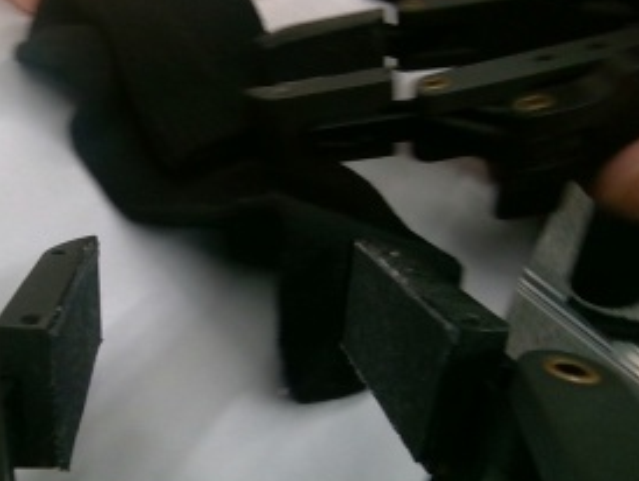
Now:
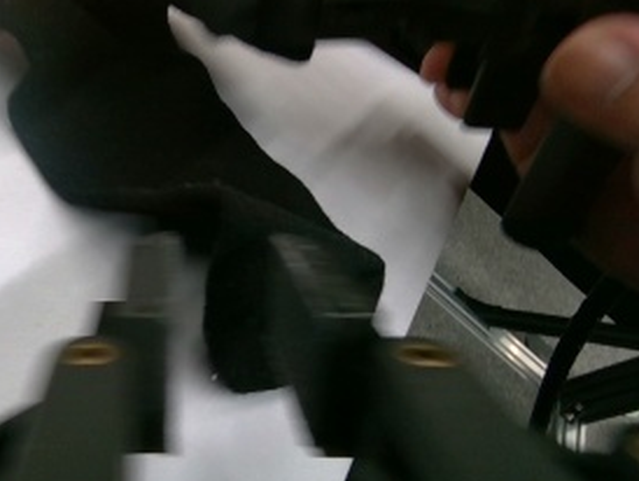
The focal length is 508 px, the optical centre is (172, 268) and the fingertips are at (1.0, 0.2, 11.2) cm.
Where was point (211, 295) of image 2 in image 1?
[283, 307]
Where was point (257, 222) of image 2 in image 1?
[326, 232]
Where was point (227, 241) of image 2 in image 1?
[297, 252]
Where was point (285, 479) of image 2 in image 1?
out of view
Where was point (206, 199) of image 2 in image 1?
[267, 211]
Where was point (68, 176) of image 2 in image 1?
[129, 193]
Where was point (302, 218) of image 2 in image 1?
[368, 224]
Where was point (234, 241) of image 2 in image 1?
[304, 251]
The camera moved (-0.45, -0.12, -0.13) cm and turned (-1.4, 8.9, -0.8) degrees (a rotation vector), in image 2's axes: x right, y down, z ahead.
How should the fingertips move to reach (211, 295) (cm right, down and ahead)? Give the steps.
Same point in image 1: (283, 307)
Lens distortion: small
Corrected for the turn = (283, 307) rotated by (1.4, -8.9, 0.8) degrees = (202, 295)
Disparity in x = 202 − 211 = -9 px, too small to triangulate
Depth by eye ≈ 13.8 cm
Right of the camera = (x − centre x) × depth ÷ focal length = (211 − 172) × 13.8 ÷ 508 = 1.1 cm
Down from the camera = (y − centre y) × depth ÷ focal length = (295 − 268) × 13.8 ÷ 508 = 0.7 cm
From the fingertips = (right, down, depth) − fingertips = (1.1, 0.7, 13.8) − (1.0, 0.2, 11.2) = (0.1, 0.5, 2.6) cm
Would the fingertips close on that exact spot? no
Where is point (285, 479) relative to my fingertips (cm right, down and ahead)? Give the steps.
Same point in image 1: out of view, so can't triangulate
Depth by eye ≈ 12.5 cm
Right of the camera = (x − centre x) × depth ÷ focal length = (285 − 172) × 12.5 ÷ 508 = 2.8 cm
Down from the camera = (y − centre y) × depth ÷ focal length = (479 − 268) × 12.5 ÷ 508 = 5.2 cm
From the fingertips = (right, down, depth) − fingertips = (2.8, 5.2, 12.5) − (1.0, 0.2, 11.2) = (1.8, 5.0, 1.3) cm
Would the fingertips close on that exact spot? no
